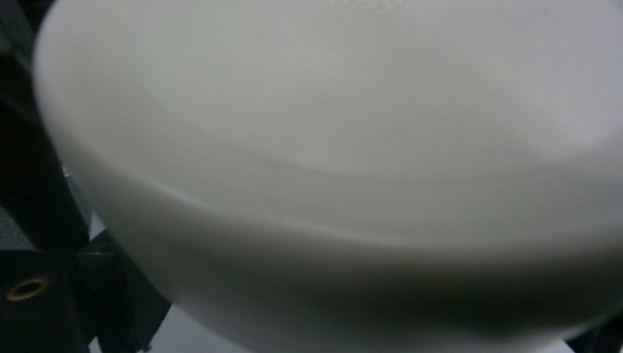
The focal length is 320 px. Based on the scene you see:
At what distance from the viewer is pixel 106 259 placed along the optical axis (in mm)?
56

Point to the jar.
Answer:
(329, 183)

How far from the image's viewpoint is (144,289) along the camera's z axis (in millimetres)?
63

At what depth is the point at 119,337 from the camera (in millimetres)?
58
